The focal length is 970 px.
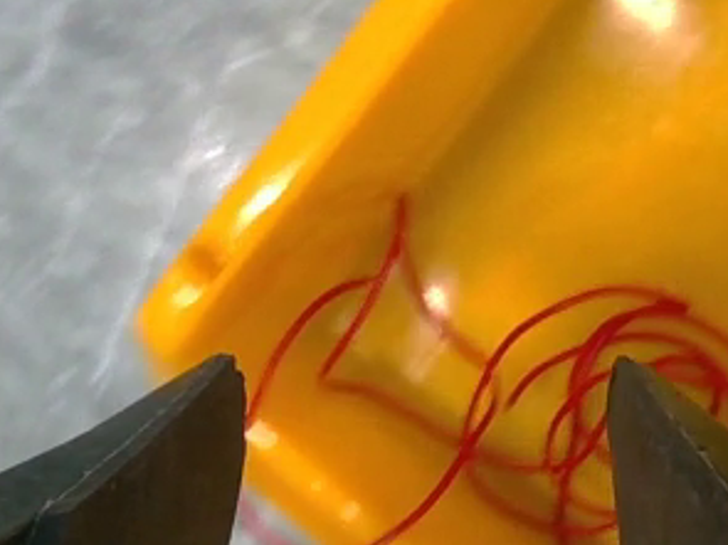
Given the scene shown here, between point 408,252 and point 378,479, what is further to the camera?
point 408,252

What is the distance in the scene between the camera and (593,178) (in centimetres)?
21.6

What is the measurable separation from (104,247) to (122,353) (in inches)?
1.11

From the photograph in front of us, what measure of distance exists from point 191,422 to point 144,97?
0.144 meters

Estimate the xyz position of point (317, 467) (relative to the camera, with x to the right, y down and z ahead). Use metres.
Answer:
(-0.009, 0.040, 0.202)

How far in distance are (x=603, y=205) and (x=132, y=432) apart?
0.135 metres

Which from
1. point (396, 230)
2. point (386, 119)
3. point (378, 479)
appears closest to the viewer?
point (386, 119)

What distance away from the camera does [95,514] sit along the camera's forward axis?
9.3cm

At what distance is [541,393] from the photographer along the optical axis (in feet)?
0.746

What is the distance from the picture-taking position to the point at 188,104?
0.244m

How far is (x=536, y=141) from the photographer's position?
0.716ft

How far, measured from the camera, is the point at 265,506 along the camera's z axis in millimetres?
255

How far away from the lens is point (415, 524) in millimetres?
203

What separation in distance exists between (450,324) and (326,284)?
0.031 m

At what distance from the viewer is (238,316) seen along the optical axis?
0.188 m

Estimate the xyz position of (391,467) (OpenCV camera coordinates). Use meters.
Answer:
(0.006, 0.043, 0.215)

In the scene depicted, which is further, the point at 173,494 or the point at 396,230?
the point at 396,230

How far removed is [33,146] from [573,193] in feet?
0.457

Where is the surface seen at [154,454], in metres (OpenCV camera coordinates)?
(-0.022, 0.020, 0.108)

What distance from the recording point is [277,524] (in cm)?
25.5

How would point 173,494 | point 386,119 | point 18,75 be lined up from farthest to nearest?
point 18,75 > point 386,119 > point 173,494

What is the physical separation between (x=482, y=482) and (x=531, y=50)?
101 millimetres

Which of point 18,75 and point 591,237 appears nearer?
point 591,237
